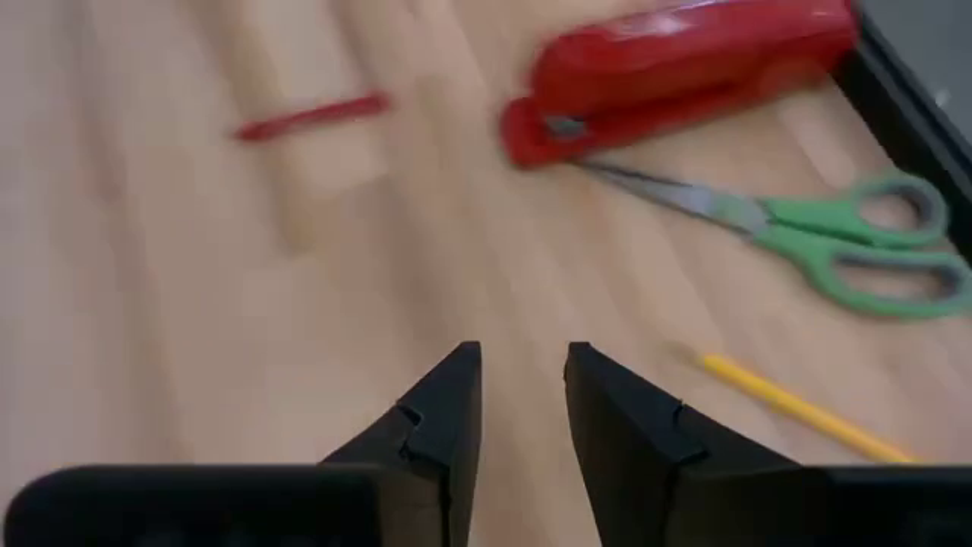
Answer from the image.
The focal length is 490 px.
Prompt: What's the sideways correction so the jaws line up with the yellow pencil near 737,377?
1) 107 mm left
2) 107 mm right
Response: 2

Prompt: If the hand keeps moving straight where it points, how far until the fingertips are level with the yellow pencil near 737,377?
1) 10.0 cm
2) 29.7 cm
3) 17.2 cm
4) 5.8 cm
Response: 1

